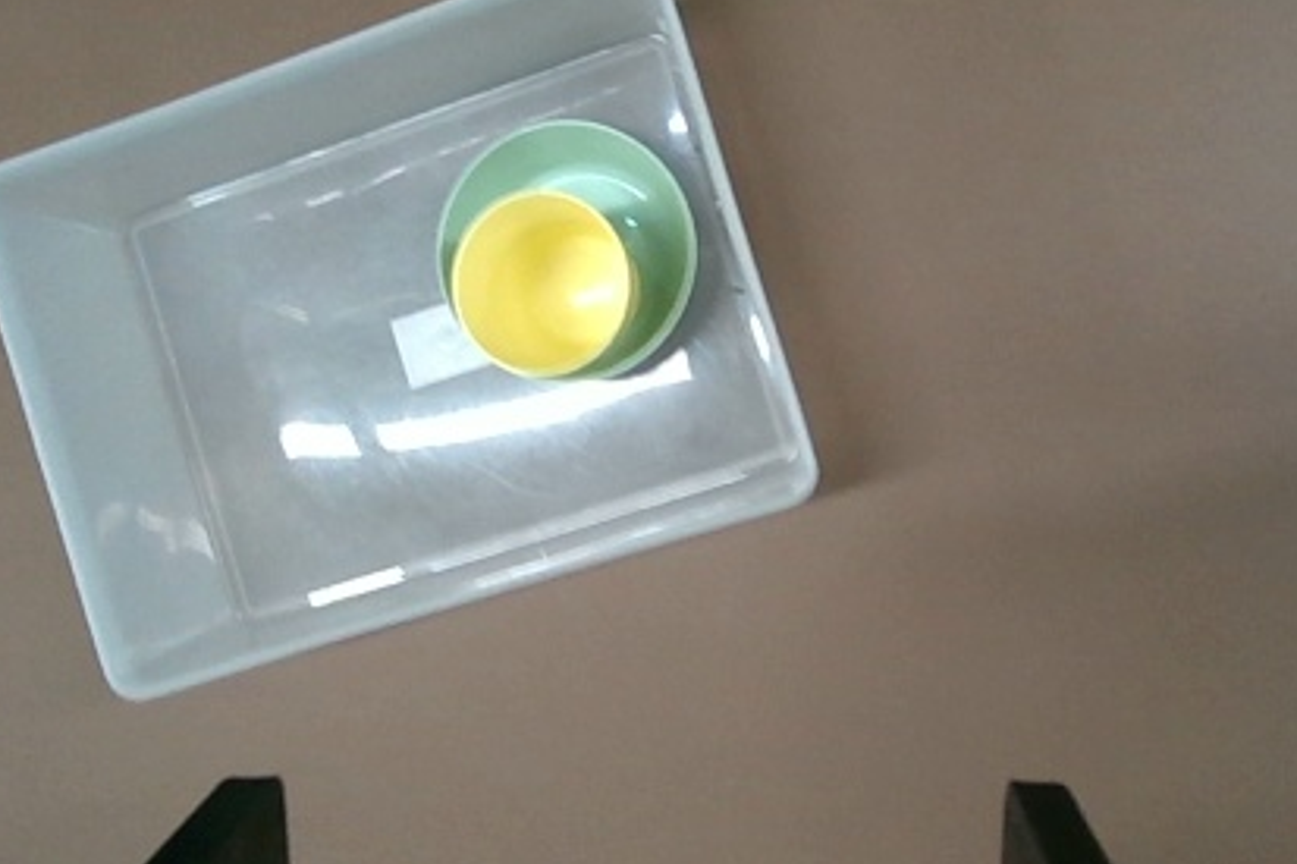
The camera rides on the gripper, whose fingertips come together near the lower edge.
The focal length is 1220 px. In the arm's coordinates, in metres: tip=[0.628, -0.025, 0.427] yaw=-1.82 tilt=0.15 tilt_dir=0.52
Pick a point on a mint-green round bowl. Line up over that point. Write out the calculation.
Mint-green round bowl: pixel (582, 161)
Spot straight below the gripper: (796, 543)
Gap right in the image ≈ -0.094 m
Gap up in the image ≈ 0.179 m
Image right, in the arm's axes = (cos(yaw), sin(yaw)) = (cos(-1.82), sin(-1.82)) = (-0.247, -0.969)
Image up, in the arm's axes = (-sin(yaw), cos(yaw)) = (0.969, -0.247)
Move = gap right × image right + gap up × image up = -0.094 × (-0.247, -0.969) + 0.179 × (0.969, -0.247) = (0.197, 0.047) m
New position = tip + move = (0.628, -0.025) + (0.197, 0.047) = (0.825, 0.022) m
Length of the move = √(0.197² + 0.047²) = 0.203 m
Lined up before moving (within 0.02 m)? 0.203 ≥ 0.02, so no
